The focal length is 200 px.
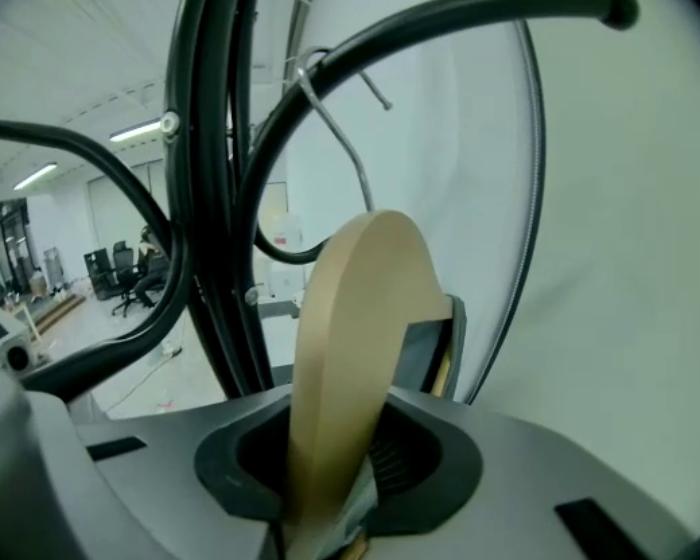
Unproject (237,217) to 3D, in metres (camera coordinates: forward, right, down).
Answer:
(0.098, -0.060, -0.034)

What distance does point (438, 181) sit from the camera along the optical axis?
0.30 meters

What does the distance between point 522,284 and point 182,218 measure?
46.7cm

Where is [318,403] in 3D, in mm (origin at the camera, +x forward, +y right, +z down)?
(59, -10, 40)

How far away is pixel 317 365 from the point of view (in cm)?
5.9

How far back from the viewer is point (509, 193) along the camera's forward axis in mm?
274

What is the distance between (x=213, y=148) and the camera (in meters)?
0.09

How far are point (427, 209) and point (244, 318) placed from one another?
1.096ft

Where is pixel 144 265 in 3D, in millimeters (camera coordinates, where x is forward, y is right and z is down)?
(2546, -3543, -252)

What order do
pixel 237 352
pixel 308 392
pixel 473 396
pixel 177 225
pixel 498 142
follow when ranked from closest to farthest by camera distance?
pixel 308 392, pixel 177 225, pixel 237 352, pixel 498 142, pixel 473 396

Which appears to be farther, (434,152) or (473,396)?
(473,396)

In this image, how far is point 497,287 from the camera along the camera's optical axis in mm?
336

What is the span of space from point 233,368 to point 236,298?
66 millimetres

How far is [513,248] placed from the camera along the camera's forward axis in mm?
307

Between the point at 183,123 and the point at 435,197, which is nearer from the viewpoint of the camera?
the point at 183,123

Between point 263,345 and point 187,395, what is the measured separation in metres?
2.34

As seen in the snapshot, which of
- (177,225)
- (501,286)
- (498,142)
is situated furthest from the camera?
(501,286)

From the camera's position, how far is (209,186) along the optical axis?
3.52 inches

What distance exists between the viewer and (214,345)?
0.13 metres

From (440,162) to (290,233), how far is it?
1605mm

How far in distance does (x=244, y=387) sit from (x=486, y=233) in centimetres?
39.0

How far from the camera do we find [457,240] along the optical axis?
31.1 cm

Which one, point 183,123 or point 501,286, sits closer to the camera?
point 183,123
